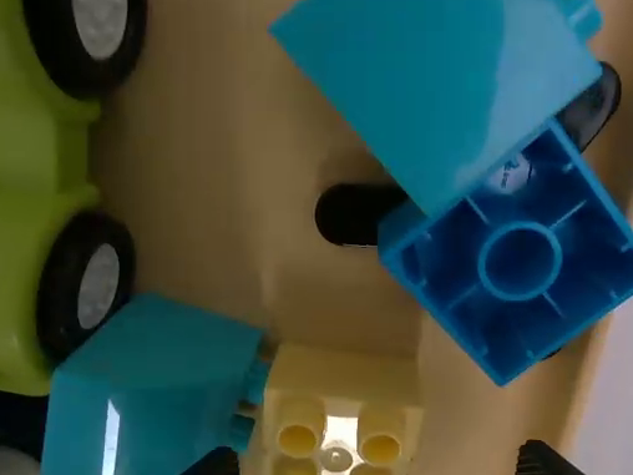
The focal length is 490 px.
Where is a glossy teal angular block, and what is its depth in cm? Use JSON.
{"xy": [147, 403], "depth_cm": 8.7}
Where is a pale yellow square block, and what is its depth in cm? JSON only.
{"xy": [343, 427], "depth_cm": 9.7}
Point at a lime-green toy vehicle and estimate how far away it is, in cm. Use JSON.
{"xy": [23, 203], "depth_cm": 8.0}
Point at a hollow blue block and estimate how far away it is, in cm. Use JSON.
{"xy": [522, 259], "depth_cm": 8.1}
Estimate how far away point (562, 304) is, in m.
0.082
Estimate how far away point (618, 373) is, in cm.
11.9
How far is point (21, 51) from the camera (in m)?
0.069
